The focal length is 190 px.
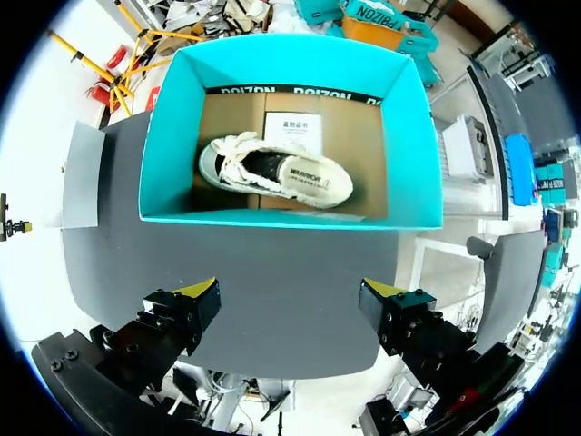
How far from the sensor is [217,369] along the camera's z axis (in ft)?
1.153

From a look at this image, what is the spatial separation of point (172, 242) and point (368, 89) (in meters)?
0.508

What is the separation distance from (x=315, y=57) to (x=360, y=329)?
0.542 meters

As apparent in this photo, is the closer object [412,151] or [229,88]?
[412,151]

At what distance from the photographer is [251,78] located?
0.967ft

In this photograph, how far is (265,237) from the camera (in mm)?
347

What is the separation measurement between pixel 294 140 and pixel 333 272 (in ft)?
0.864

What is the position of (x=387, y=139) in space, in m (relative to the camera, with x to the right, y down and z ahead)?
(0.195, -0.155, 0.334)

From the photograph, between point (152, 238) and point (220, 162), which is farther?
point (152, 238)

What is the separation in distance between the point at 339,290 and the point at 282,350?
0.190 metres

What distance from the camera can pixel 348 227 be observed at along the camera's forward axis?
0.192 m

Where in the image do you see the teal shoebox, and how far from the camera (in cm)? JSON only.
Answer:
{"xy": [408, 119], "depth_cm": 25.0}

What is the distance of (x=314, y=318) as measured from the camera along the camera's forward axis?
0.351m

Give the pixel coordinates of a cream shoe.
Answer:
(273, 172)

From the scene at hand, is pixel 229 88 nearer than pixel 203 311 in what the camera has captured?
No

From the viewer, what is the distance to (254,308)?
1.146 feet

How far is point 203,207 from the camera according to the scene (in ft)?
1.123

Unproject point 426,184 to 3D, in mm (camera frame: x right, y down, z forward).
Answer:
(198, -45, 229)

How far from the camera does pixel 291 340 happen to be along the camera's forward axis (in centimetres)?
35.2
